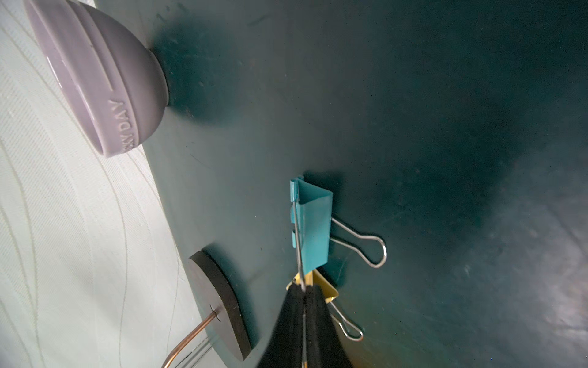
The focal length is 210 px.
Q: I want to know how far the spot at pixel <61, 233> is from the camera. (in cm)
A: approx. 34.3 centimeters
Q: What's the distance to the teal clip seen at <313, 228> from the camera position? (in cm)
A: approx. 11.4 centimeters
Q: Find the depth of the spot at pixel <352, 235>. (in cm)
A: approx. 11.7 centimeters
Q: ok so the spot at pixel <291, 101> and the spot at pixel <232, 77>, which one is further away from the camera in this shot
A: the spot at pixel <232, 77>
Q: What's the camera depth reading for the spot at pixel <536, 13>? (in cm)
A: approx. 5.2 centimeters
